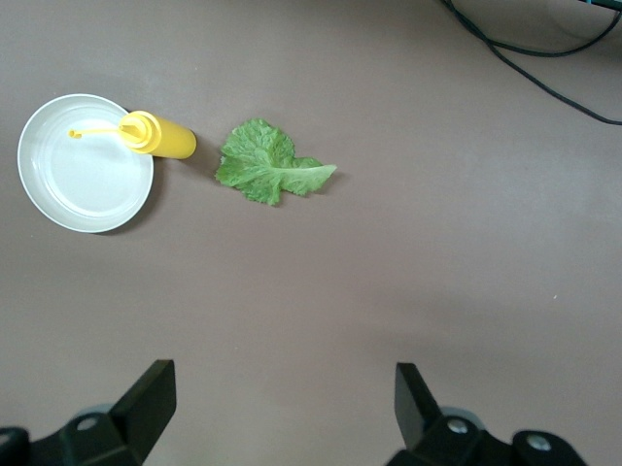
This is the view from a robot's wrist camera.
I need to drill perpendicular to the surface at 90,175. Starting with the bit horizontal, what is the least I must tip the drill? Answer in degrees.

89 degrees.

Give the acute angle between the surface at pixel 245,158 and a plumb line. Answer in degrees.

83 degrees.

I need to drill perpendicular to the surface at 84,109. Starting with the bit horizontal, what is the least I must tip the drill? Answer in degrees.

68 degrees.

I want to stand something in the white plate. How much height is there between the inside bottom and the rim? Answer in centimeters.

1.8 cm.

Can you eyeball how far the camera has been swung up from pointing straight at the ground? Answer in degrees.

8 degrees.

